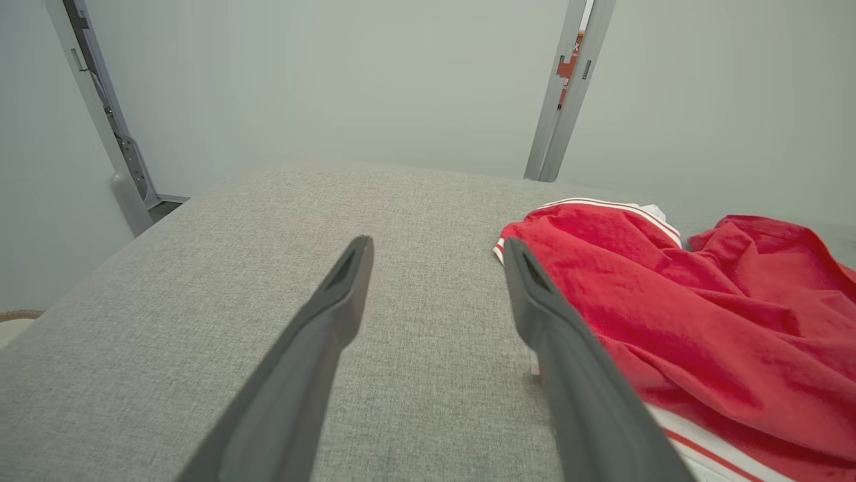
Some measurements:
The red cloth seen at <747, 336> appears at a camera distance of 18cm.
